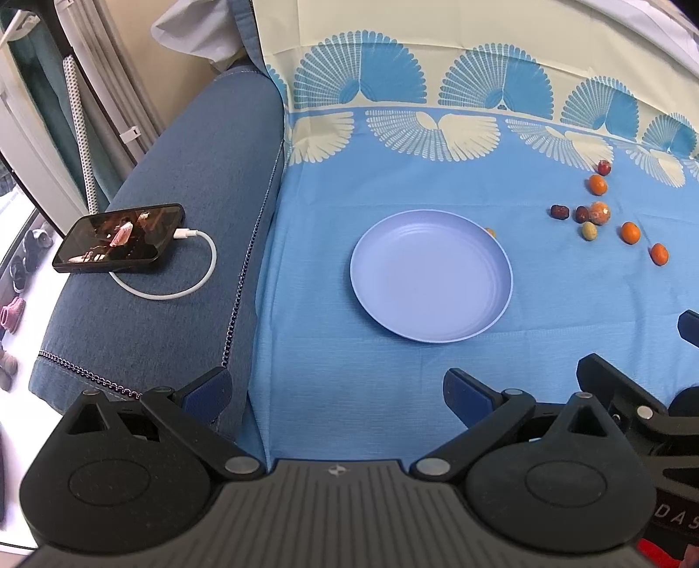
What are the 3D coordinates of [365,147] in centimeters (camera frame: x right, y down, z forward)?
(4.7, -27.0, 56.5)

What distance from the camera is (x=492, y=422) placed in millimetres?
75

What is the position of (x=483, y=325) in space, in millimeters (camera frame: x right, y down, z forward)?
(160, 38, 338)

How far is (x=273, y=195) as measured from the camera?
49.7 centimetres

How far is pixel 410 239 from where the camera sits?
422 millimetres

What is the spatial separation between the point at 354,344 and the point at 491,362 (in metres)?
0.155

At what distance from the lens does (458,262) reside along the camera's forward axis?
15.57 inches

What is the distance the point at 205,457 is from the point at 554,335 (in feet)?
1.280

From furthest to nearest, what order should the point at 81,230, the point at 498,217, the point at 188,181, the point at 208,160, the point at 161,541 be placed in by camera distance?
the point at 498,217 → the point at 208,160 → the point at 188,181 → the point at 81,230 → the point at 161,541

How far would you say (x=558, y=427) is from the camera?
6.6 cm

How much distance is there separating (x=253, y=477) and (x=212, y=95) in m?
0.623

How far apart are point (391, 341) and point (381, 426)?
3.78 inches

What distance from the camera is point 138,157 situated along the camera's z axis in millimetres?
655

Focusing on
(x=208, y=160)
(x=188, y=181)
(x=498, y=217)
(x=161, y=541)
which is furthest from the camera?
(x=498, y=217)

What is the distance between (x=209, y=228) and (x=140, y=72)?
2.710ft

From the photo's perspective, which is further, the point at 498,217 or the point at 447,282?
the point at 498,217

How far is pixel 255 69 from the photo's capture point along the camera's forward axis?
540 mm

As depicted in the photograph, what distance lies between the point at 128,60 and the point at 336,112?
685 mm

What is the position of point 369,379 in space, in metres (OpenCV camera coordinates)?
(0.031, 0.094, 0.335)

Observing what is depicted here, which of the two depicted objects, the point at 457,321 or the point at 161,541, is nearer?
the point at 161,541

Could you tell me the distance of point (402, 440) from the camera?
0.964 feet

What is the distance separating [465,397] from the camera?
0.372 ft
